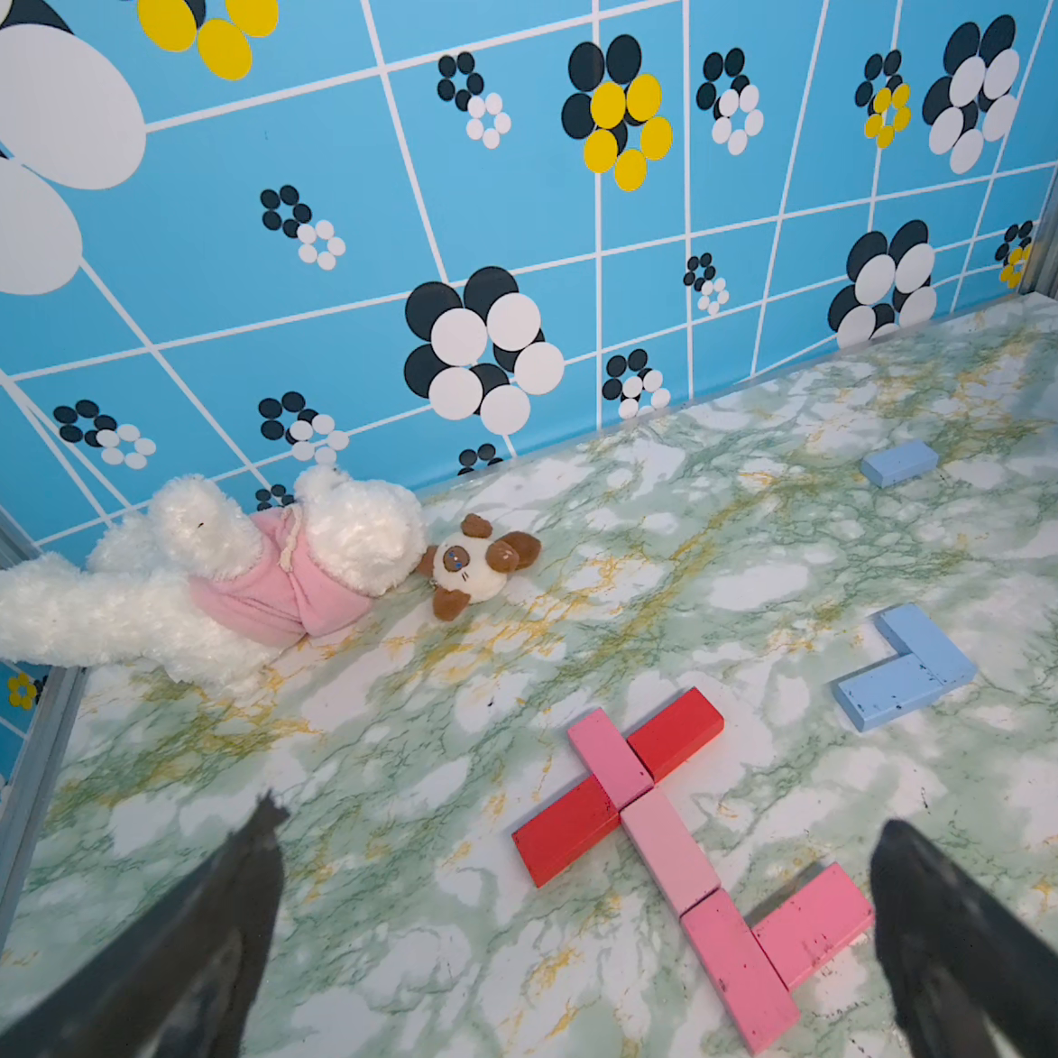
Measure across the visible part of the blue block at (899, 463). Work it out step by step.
Real span: about 6.7 cm
Edges: (866, 475), (933, 451)
Apparent span = sqrt((933 - 866)^2 + (475 - 451)^2) = 71 px
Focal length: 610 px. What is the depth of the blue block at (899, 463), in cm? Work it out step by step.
Depth = focal length * real span / apparent span = 610 * 6.7 / 71 = 57.6 cm
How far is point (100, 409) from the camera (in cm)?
52.4
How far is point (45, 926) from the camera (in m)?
0.378
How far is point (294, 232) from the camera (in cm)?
50.4
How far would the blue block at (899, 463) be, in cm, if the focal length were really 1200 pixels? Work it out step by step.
Depth = focal length * real span / apparent span = 1200 * 6.7 / 71 = 113.2 cm
